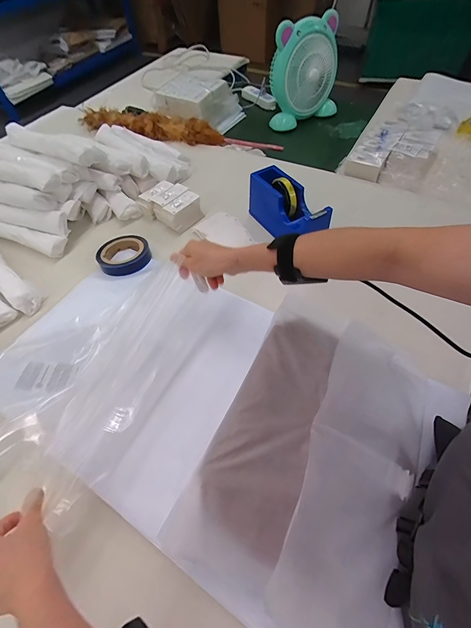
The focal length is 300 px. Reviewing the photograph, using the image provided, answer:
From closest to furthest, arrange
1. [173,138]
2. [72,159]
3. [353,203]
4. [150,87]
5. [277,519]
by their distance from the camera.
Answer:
[277,519] → [72,159] → [353,203] → [173,138] → [150,87]

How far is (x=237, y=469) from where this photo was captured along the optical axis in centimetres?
35.9

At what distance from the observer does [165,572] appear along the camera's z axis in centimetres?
37.3

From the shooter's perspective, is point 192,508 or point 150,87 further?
point 150,87

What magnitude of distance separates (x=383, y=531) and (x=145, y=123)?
45.82 inches

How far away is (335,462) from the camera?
367 mm

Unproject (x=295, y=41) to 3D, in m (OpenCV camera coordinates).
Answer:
(0.172, -0.778, 0.853)

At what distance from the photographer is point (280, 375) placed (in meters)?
0.425

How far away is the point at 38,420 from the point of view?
41.1 cm

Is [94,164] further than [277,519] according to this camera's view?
Yes

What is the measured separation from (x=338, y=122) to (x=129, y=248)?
2.810 feet

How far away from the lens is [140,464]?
42.7cm

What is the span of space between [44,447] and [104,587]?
18.6 cm

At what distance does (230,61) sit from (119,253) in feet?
3.604

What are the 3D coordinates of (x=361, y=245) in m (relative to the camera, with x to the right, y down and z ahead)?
(0.140, -0.077, 0.332)

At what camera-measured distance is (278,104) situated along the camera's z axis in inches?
40.76

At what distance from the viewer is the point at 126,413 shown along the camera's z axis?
1.312 feet

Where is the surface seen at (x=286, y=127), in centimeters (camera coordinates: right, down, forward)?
(17.9, -65.8, 105.4)

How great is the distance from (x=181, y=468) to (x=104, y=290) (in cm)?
35.8

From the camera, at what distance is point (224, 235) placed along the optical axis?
27.47 inches

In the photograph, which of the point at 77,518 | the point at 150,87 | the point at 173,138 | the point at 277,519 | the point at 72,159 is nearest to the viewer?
the point at 277,519

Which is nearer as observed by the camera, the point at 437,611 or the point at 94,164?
the point at 437,611

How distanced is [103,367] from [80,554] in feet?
0.755
